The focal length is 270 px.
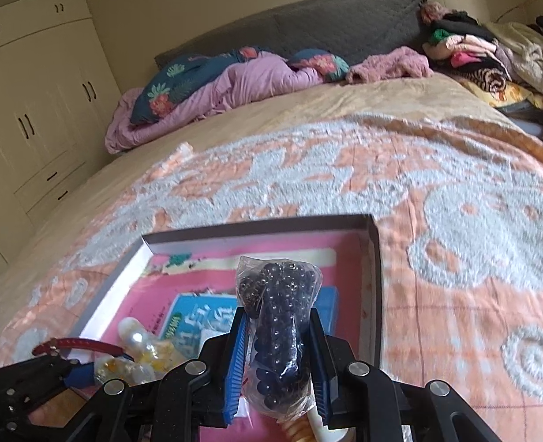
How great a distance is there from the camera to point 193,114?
54.15 inches

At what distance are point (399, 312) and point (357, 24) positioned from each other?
188.8cm

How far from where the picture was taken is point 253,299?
4.62 inches

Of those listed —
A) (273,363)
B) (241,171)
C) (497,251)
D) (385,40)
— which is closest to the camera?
(273,363)

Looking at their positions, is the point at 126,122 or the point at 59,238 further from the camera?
the point at 126,122

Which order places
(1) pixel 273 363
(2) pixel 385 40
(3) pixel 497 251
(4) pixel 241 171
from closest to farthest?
(1) pixel 273 363 → (3) pixel 497 251 → (4) pixel 241 171 → (2) pixel 385 40

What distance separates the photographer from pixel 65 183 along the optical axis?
1.886m

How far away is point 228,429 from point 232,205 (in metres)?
0.319

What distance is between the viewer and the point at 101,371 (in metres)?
0.144

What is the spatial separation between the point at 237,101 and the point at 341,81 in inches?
21.60

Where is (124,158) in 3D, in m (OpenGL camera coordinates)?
(-0.825, 0.372, -1.347)

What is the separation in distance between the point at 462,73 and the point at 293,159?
1.217m

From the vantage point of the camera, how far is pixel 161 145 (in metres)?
1.163

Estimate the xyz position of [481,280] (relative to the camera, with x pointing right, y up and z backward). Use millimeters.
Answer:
(182, -46, -178)

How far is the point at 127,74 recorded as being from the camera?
224.4cm

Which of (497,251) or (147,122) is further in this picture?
(147,122)

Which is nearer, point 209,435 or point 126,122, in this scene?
point 209,435

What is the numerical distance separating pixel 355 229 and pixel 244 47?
5.902 ft

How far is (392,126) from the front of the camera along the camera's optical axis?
509 mm

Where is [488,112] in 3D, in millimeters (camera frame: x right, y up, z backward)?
(568, 308, -502)

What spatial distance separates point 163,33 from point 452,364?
278.3 centimetres

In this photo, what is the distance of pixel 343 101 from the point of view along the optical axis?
838 millimetres

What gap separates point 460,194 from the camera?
11.11 inches
